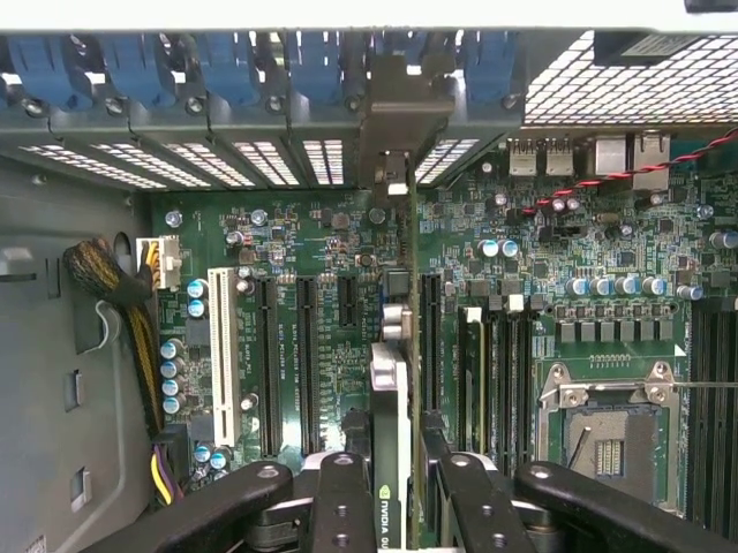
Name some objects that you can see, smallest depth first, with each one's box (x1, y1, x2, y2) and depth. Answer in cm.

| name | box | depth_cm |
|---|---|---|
| black yellow cable bundle | [63, 238, 164, 438] | 15.6 |
| white pci slot | [208, 268, 241, 447] | 21.2 |
| blue silver capacitor | [187, 279, 208, 300] | 21.8 |
| blue silver capacitor | [188, 300, 208, 318] | 21.9 |
| blue silver capacitor | [160, 357, 184, 379] | 22.1 |
| blue silver capacitor | [161, 376, 184, 396] | 22.1 |
| blue silver capacitor | [160, 339, 184, 359] | 22.2 |
| blue silver capacitor | [194, 444, 212, 463] | 22.4 |
| blue silver capacitor | [210, 447, 231, 470] | 22.5 |
| black pcie slot | [337, 276, 360, 328] | 22.5 |
| black pcie slot | [420, 274, 443, 411] | 22.6 |
| black pcie slot | [256, 278, 283, 457] | 22.6 |
| blue silver capacitor | [499, 240, 519, 258] | 22.6 |
| black pcie slot | [296, 276, 321, 456] | 22.7 |
| blue silver capacitor | [642, 276, 667, 296] | 22.8 |
| black pcie slot | [488, 312, 533, 476] | 23.0 |
| black memory slot | [455, 308, 472, 450] | 23.2 |
| green motherboard | [152, 151, 737, 514] | 23.4 |
| black pcie slot | [687, 303, 738, 540] | 24.0 |

